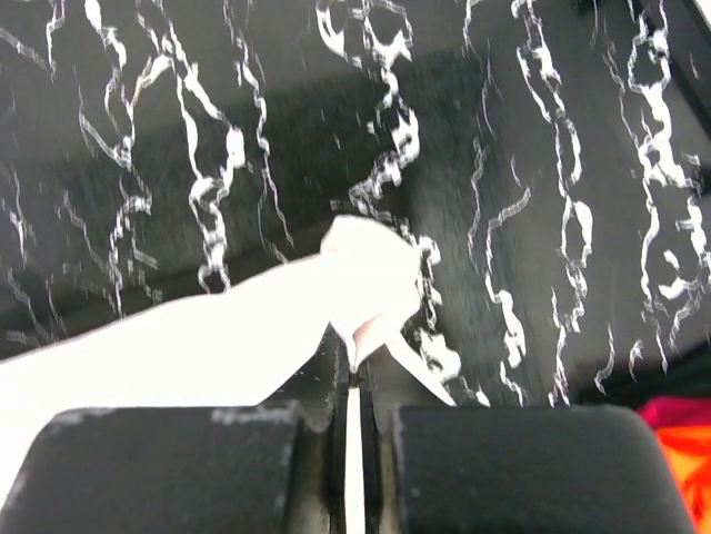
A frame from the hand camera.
Depth estimate for the spot at pixel x=203, y=339, please. Answer in a sentence.
=> It's about 29.9 cm away.
How far is the spot at pixel x=648, y=216 to the spot at pixel x=203, y=339? Tell me briefly.
=> Roughly 30.3 cm in a straight line.
From where this photo was taken, how far away is the spot at pixel x=34, y=402? Tell me briefly.
=> Around 31.1 cm.
Find the distance between the spot at pixel x=656, y=144 and the camera. Tell me briefly.
=> Estimated at 26.3 cm.
How far does the spot at pixel x=449, y=209 lie from the point of view of this shot? Tell me briefly.
=> Somewhere near 27.7 cm.
